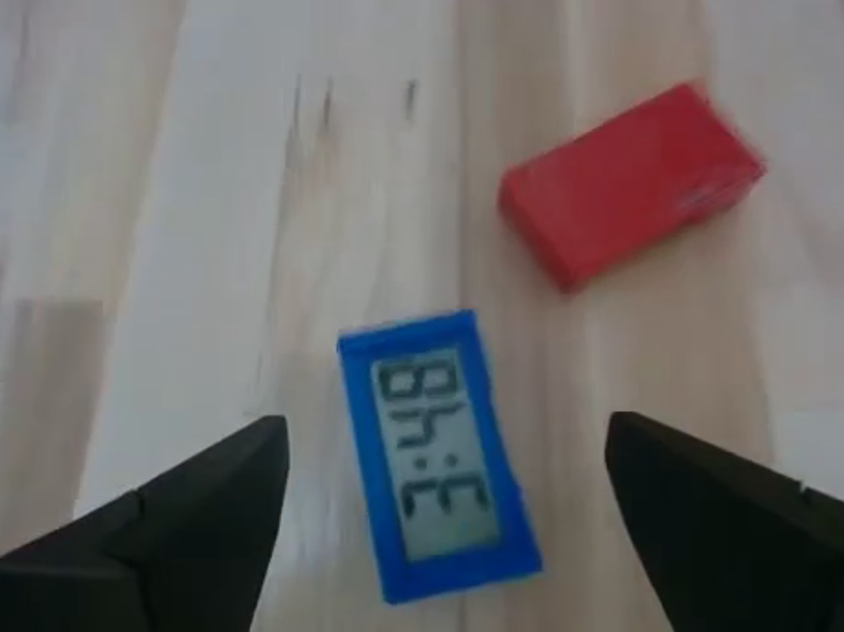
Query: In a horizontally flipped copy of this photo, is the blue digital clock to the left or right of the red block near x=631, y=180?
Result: Right.
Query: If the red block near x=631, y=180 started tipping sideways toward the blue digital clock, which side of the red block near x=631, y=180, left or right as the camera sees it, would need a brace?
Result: Left.
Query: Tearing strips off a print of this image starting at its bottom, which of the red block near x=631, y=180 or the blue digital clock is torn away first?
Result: The blue digital clock.
